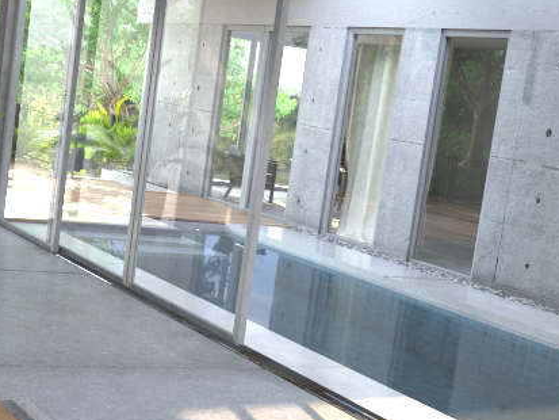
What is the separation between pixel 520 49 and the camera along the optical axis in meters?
11.6

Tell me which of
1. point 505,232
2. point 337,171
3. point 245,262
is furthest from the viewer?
point 337,171

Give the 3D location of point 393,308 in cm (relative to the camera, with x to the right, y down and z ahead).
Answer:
(96, 83, 1018)

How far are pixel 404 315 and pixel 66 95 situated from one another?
339 centimetres

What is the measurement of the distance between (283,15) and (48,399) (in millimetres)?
2858

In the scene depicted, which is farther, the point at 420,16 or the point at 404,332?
the point at 420,16

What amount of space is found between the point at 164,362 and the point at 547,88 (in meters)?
5.85

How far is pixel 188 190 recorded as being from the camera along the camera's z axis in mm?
8209

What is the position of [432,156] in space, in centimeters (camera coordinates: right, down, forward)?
(161, -56, 1281)

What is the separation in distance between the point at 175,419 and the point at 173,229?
292 cm

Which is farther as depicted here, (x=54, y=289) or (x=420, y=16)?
(x=420, y=16)

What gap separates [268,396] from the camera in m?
6.29

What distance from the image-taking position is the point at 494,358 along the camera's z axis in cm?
856

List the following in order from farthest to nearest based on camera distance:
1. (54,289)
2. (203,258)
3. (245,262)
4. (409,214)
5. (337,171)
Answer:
(337,171) > (409,214) > (54,289) > (203,258) > (245,262)

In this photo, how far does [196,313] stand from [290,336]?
74cm

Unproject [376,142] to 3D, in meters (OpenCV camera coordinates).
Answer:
(1.10, -0.75, 13.72)

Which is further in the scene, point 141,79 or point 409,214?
point 409,214

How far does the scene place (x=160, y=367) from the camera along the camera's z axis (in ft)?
21.7

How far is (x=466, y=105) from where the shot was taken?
1239 cm

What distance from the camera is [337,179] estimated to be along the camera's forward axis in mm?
14370

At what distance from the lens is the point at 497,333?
961cm

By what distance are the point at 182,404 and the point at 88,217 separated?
4174 millimetres

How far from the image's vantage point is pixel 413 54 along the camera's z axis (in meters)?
13.1
